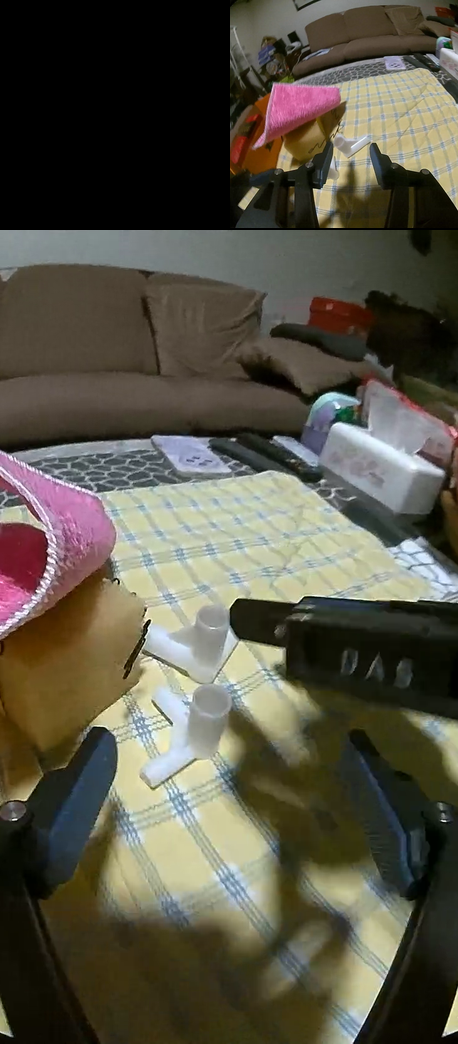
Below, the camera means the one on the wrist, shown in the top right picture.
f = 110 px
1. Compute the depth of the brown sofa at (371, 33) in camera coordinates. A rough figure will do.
43 in
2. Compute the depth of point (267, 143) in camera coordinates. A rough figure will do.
8 in
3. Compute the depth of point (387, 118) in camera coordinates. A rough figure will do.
8 in
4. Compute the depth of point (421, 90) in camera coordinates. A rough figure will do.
9 in
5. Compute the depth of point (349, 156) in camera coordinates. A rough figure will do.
7 in
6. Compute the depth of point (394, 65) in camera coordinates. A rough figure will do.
14 in
